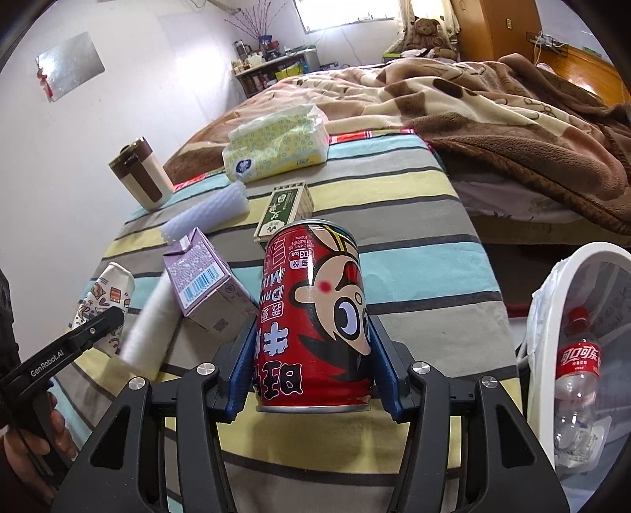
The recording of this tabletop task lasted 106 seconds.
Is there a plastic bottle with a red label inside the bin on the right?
Yes, there is a plastic bottle with a red label inside the bin.
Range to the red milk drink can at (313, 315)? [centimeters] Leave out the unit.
8.6
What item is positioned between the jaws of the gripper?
A red can with a cartoon face on it is between the gripper's jaws.
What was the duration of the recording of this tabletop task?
106 seconds
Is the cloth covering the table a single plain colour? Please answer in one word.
No
